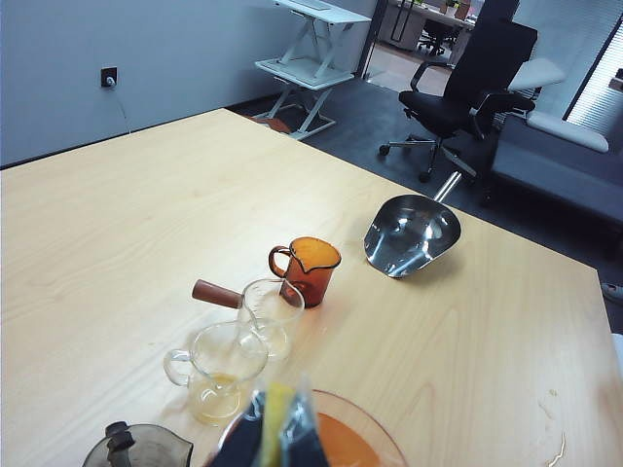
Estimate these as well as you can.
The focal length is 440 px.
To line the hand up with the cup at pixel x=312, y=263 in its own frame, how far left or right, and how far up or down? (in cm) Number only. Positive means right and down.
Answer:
[-0.1, 17.7]
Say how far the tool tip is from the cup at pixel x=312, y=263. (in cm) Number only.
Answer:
37.9
